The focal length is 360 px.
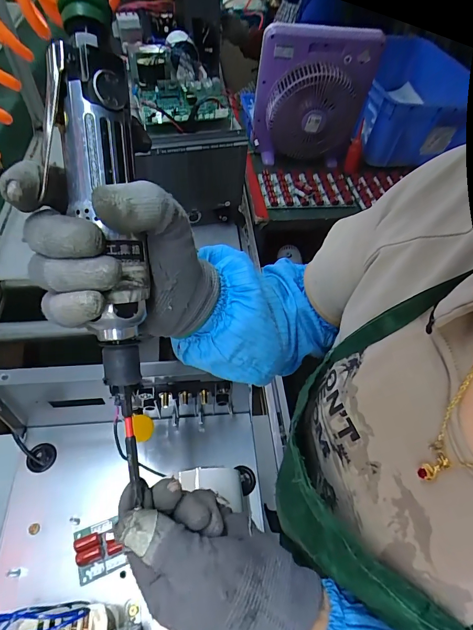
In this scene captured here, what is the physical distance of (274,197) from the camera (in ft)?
3.273

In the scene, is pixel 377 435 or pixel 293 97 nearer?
pixel 377 435

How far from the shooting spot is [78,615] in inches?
10.38

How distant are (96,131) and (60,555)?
376 millimetres

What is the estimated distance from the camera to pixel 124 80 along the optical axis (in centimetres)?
18.3

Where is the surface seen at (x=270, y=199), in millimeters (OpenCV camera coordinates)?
(95, -324, 995)

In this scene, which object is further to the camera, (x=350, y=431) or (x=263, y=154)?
(x=263, y=154)

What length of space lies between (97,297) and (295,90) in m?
0.954

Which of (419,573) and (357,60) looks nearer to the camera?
(419,573)

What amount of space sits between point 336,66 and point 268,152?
281 millimetres

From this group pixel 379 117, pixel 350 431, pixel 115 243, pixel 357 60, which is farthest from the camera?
pixel 379 117

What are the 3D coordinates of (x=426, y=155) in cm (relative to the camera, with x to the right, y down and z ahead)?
(58.1, -48.6, 108.6)

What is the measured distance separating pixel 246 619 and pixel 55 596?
0.220 meters

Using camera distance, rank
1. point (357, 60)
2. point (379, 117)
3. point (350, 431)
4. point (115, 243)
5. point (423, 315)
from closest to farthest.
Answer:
point (115, 243) → point (423, 315) → point (350, 431) → point (357, 60) → point (379, 117)

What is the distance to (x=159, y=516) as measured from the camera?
0.746 feet

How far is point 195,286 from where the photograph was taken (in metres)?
0.243

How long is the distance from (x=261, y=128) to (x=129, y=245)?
0.989 m

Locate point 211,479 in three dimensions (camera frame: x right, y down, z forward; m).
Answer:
(-0.022, 0.148, 0.320)

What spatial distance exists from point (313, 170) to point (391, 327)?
95.7 centimetres

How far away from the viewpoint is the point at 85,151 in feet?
0.593

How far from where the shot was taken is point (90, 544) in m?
0.332

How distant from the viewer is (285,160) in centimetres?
106.8

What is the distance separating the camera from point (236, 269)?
0.281 meters
